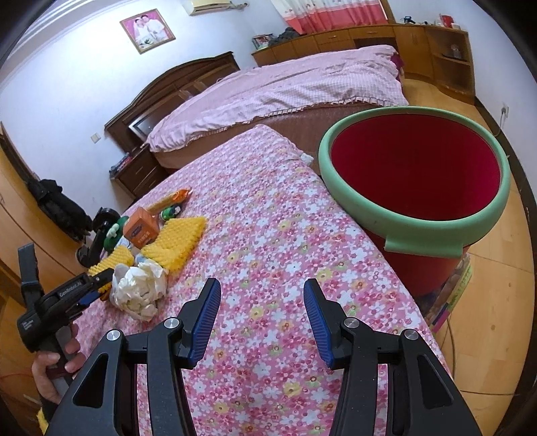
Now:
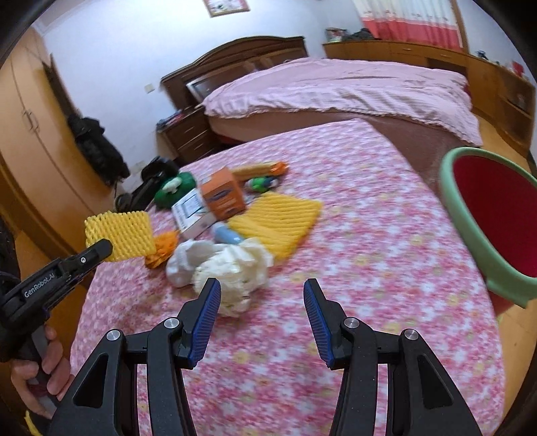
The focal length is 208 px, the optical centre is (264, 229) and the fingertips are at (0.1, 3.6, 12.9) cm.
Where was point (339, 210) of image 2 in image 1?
[221, 218]
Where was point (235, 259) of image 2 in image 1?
[132, 276]
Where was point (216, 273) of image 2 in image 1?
[120, 288]
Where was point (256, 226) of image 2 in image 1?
[159, 249]
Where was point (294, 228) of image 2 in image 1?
[182, 244]
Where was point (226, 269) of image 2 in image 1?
[126, 284]
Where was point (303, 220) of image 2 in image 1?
[188, 235]
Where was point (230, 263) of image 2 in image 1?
[130, 279]
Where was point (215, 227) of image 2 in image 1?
[136, 258]
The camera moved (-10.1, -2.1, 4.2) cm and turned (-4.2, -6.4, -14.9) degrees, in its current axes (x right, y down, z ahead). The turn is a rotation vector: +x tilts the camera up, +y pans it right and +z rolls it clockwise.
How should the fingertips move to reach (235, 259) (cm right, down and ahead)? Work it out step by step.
In image 1: (132, 276)
Lens distortion: too large to triangulate
Depth ≈ 15.7 cm
Right of the camera = (x − centre x) × depth / focal length = (235 − 264) × 15.7 / 208 = -2.2 cm
Down from the camera = (y − centre y) × depth / focal length = (259 − 229) × 15.7 / 208 = 2.3 cm
From the fingertips = (right, down, depth) − fingertips = (-2.2, 2.3, 15.7) − (0.1, 3.6, 12.9) = (-2.3, -1.3, 2.8) cm
If I closed now, would that point be between the fingertips? no
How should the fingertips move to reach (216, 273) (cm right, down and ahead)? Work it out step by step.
In image 1: (120, 288)
Lens distortion: too large to triangulate
Depth ≈ 15.0 cm
Right of the camera = (x − centre x) × depth / focal length = (216 − 264) × 15.0 / 208 = -3.5 cm
Down from the camera = (y − centre y) × depth / focal length = (273 − 229) × 15.0 / 208 = 3.2 cm
From the fingertips = (right, down, depth) − fingertips = (-3.5, 3.2, 15.0) − (0.1, 3.6, 12.9) = (-3.6, -0.4, 2.1) cm
If I closed now, would that point be between the fingertips? no
